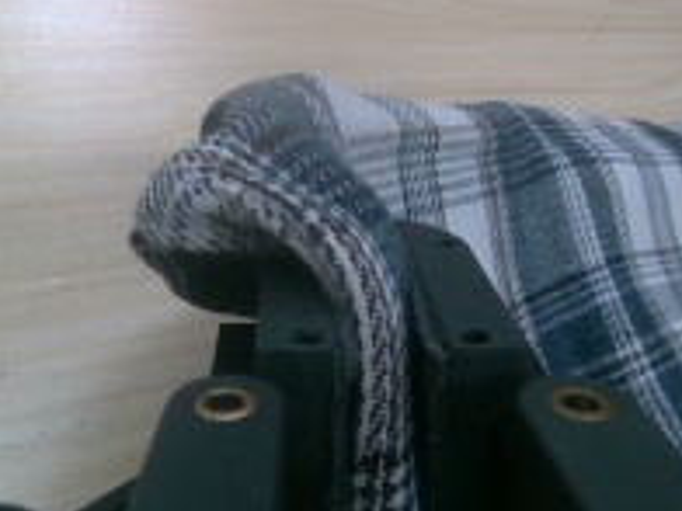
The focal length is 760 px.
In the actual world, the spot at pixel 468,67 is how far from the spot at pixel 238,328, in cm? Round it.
19

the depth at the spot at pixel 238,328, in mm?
105

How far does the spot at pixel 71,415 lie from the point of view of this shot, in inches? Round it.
6

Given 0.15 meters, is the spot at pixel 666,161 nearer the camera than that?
no

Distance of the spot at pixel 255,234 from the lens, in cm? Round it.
11

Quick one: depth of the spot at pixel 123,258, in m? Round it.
0.17

